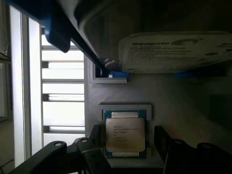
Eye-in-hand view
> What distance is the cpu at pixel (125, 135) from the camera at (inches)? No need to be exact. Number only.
6
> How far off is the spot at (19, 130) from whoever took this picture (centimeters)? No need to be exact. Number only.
17
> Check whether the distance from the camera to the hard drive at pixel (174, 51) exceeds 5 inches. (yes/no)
no
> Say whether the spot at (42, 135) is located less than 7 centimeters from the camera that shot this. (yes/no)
no
